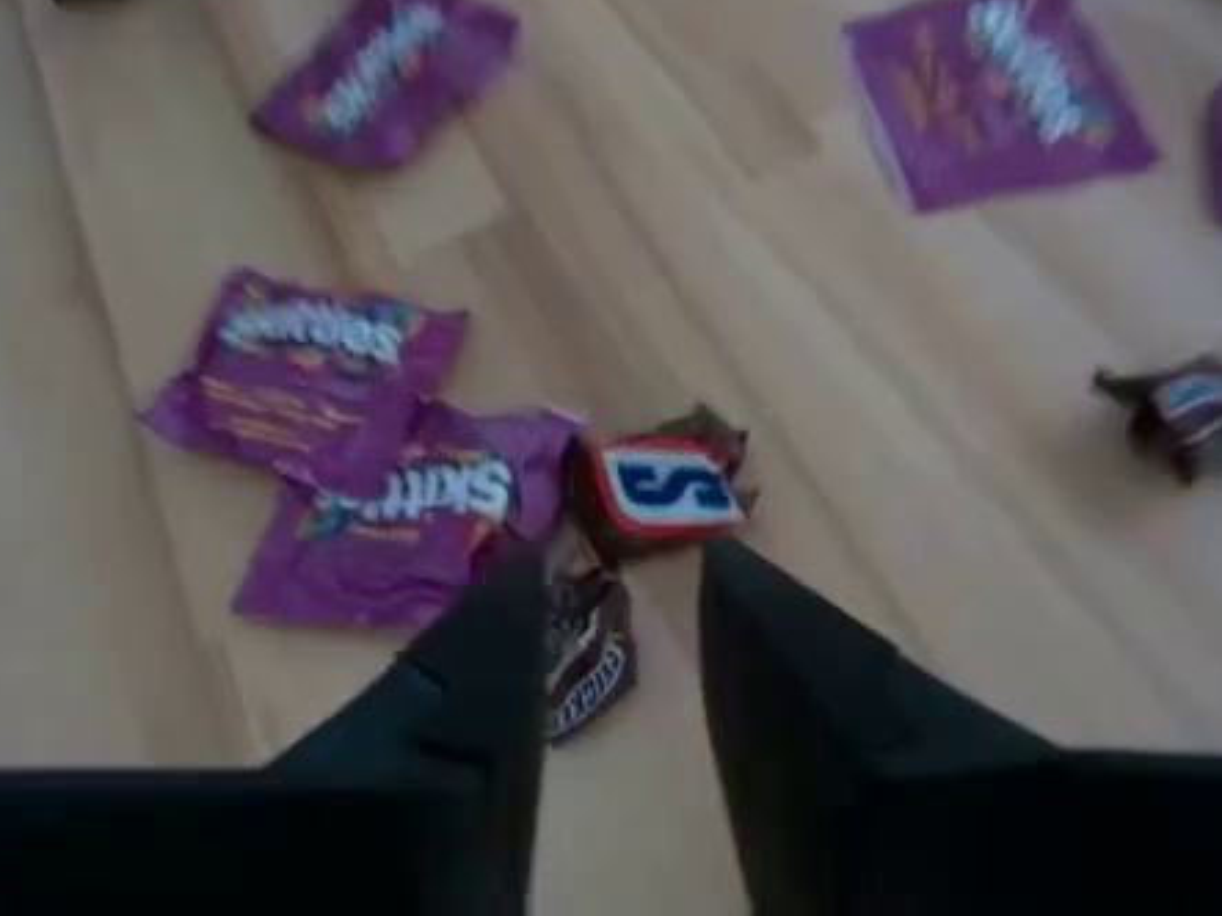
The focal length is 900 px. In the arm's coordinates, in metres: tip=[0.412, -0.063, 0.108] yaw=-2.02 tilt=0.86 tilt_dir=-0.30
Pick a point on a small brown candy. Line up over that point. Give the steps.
Small brown candy: pixel (583, 652)
Going straight down, the gripper lands at: (645, 734)
Gap right in the image ≈ -0.011 m
Gap up in the image ≈ 0.014 m
Image right, in the arm's axes = (cos(yaw), sin(yaw)) = (cos(-2.02), sin(-2.02)) = (-0.434, -0.901)
Image up, in the arm's axes = (-sin(yaw), cos(yaw)) = (0.901, -0.434)
Move = gap right · image right + gap up · image up = -0.011 · (-0.434, -0.901) + 0.014 · (0.901, -0.434) = (0.017, 0.004) m
New position = tip + move = (0.412, -0.063) + (0.017, 0.004) = (0.429, -0.059) m
Length of the move = √(0.017² + 0.004²) = 0.017 m
Lined up already (within 0.02 m)? 0.017 < 0.02, so yes
